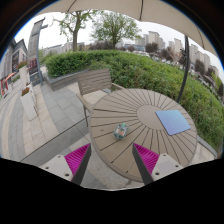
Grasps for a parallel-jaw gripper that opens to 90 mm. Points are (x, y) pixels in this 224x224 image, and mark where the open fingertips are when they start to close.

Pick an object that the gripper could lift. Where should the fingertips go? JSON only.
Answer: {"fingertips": [[113, 128], [128, 133]]}

